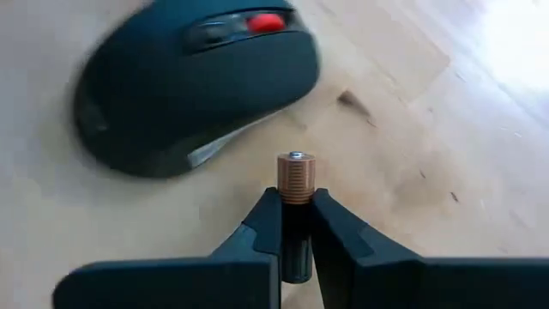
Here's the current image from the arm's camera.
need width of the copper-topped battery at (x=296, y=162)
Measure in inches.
about 0.5 inches
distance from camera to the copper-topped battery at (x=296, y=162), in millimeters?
about 95 millimeters
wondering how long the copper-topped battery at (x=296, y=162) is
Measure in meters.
about 0.019 meters
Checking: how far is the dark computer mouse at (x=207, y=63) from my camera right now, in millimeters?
about 94 millimeters
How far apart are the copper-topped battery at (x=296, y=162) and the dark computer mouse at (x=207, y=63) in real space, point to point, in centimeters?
about 4.5 centimeters
